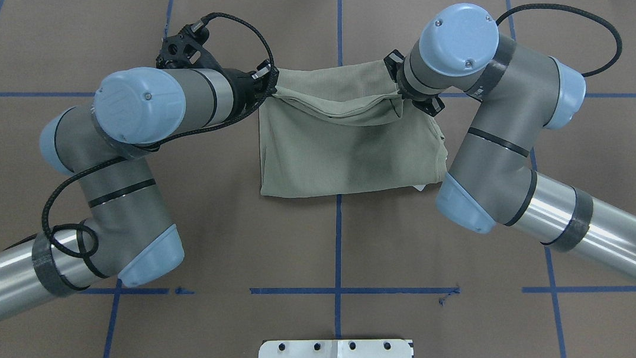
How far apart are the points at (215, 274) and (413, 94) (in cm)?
48.8
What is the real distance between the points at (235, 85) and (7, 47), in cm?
74.2
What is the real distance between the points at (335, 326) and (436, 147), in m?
0.384
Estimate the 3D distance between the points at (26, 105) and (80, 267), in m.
0.622
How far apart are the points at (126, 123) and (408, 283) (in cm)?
55.7
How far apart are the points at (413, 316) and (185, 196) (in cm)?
49.1
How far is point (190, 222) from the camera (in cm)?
79.6
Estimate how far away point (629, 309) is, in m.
0.755
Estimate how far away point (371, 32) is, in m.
0.962
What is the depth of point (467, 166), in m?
0.482
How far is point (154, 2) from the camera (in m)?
0.982
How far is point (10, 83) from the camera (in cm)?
89.7
